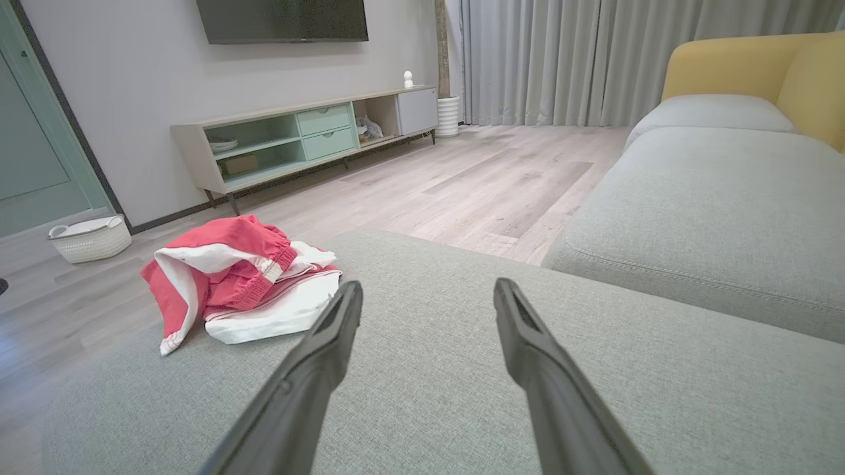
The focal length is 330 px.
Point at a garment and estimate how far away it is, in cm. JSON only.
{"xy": [231, 283], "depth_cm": 37.6}
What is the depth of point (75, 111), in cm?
145.5
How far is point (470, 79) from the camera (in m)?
3.72
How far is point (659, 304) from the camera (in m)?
0.35
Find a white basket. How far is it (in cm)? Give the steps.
Pixel: (90, 239)
Edge pixels: (86, 221), (93, 261)
Span in the image = sqrt((93 - 86)^2 + (261 - 221)^2) = 41 px
Actual span: about 19.9 cm
Distance from the camera = focal length * actual span / span in the image = 330 * 19.9 / 41 = 160.2 cm
